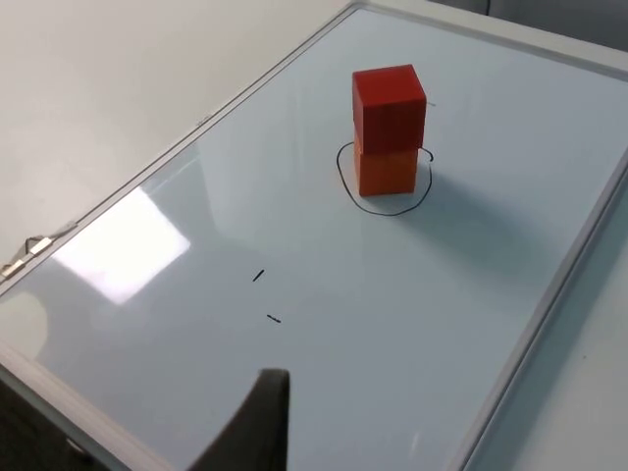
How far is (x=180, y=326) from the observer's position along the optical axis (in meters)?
0.459

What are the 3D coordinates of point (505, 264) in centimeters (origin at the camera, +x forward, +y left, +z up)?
(47.8, -15.3, -0.9)

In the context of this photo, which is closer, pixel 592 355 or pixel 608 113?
pixel 592 355

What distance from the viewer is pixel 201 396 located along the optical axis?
1.376 ft

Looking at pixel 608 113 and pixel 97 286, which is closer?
pixel 97 286

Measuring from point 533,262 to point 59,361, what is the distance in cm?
37.1

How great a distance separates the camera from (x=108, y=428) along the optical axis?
411 mm

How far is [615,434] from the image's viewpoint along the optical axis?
1.268 feet

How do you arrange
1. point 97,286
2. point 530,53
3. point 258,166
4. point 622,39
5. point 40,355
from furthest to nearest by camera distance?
point 622,39 > point 530,53 > point 258,166 > point 97,286 > point 40,355

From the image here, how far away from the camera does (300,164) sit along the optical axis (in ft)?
1.882

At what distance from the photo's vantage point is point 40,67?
731mm

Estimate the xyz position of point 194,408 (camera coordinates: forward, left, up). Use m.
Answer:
(0.414, 0.082, -0.108)

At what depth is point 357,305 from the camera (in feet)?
1.514

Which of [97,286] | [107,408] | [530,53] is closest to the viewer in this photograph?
[107,408]

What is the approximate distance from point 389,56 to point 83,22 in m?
0.414

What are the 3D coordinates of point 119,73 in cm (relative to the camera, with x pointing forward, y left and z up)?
(71.1, 22.8, 21.2)

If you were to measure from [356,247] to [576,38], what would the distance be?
0.477 m

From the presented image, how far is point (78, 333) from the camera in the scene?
1.519 ft

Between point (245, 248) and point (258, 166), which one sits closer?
point (245, 248)

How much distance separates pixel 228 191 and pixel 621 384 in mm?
355

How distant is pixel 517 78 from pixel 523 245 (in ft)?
0.789

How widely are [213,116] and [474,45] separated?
12.17 inches

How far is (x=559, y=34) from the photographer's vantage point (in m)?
0.768
